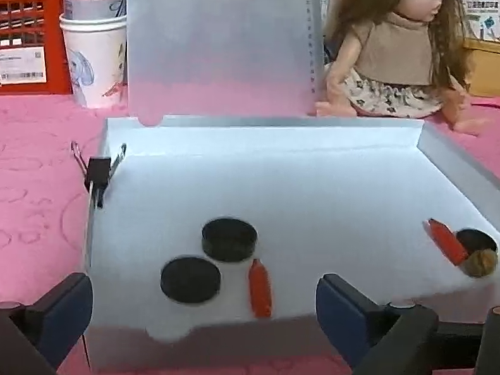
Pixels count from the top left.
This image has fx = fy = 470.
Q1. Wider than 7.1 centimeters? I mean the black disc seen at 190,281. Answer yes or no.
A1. no

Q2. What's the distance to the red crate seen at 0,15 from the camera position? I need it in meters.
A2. 0.495 meters

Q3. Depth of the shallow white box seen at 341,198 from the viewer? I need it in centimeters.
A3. 34.8 centimeters

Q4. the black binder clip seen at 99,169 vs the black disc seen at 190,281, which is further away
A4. the black binder clip

